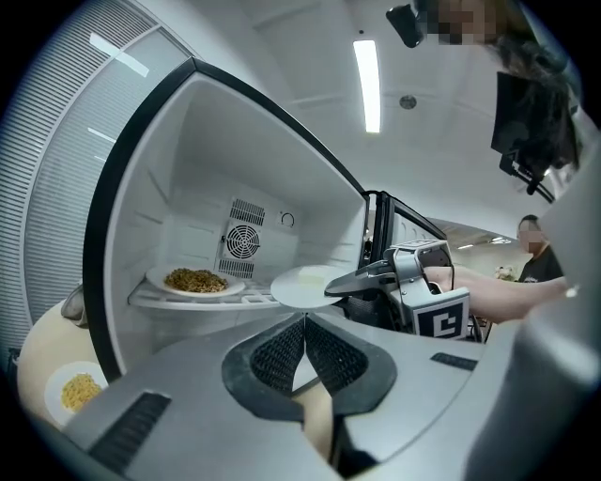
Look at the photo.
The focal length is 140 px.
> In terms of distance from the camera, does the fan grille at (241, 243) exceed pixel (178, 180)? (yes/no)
Yes.
